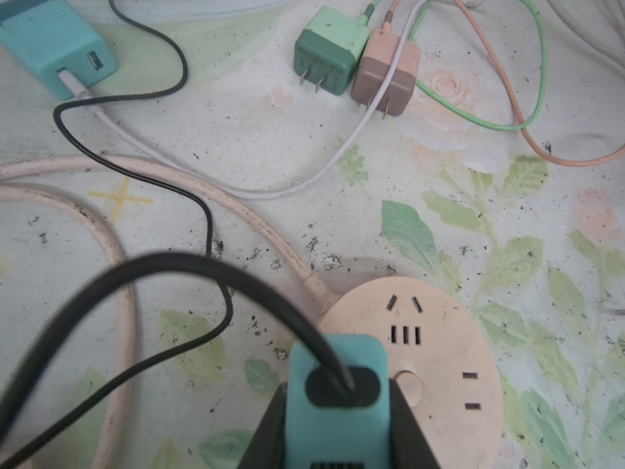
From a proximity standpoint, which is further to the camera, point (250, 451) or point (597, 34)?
point (597, 34)

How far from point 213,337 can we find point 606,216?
0.976 ft

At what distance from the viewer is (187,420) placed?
5.95 inches

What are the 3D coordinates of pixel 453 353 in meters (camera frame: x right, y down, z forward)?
(0.071, 0.056, 0.145)

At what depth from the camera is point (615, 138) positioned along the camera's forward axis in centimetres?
24.5

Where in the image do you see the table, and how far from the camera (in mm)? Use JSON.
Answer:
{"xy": [245, 126], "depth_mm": 204}

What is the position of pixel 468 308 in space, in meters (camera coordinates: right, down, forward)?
(0.100, 0.044, 0.183)

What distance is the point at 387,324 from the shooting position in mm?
146

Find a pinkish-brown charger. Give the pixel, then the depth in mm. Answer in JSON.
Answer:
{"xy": [402, 82], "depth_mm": 198}

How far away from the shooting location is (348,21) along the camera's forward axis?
0.209m

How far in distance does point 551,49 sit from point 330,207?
279 millimetres

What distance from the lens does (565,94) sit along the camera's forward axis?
25.3cm

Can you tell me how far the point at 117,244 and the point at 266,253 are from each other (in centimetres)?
7.8

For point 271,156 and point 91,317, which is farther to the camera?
point 271,156

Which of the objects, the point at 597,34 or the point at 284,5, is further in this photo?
the point at 597,34

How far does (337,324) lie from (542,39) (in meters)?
0.326

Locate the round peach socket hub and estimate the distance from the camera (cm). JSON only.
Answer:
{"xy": [442, 343], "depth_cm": 14.6}

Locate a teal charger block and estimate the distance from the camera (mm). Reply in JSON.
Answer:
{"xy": [337, 439], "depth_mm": 71}

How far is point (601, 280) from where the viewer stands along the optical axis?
7.86 inches

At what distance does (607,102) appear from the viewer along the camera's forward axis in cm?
25.7

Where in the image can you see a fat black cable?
[142, 270]

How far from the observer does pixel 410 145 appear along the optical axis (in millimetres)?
215

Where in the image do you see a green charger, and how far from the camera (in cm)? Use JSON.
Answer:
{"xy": [327, 52], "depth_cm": 19.8}
